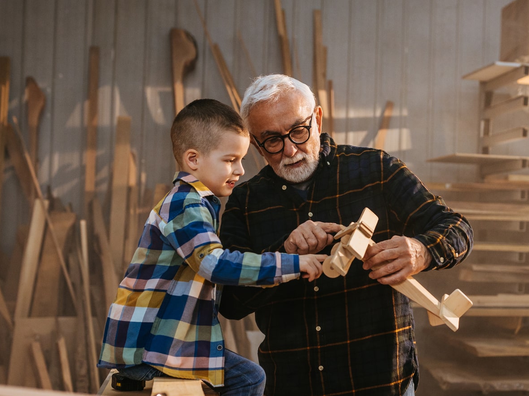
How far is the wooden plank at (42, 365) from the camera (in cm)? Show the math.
Opposite edges: (33, 341), (47, 389)
True size ≈ 30.5 cm
Size in pixels = √((47 − 33)² + (389 − 341)²) = 50 px
Focal length ≈ 650 px
Depth = focal length × true size / size in pixels = 650 × 30.5 / 50 = 396.5 cm
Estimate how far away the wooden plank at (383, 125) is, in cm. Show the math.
Opposite edges: (389, 100), (378, 149)
True size ≈ 35.9 cm
Size in pixels = √((389 − 378)² + (149 − 100)²) = 50 px
Depth = focal length × true size / size in pixels = 650 × 35.9 / 50 = 466.7 cm
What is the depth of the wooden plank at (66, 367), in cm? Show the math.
Opposite edges: (59, 336), (68, 391)
True size ≈ 34.4 cm
Size in pixels = √((68 − 59)² + (391 − 336)²) = 56 px
Depth = focal length × true size / size in pixels = 650 × 34.4 / 56 = 399.3 cm
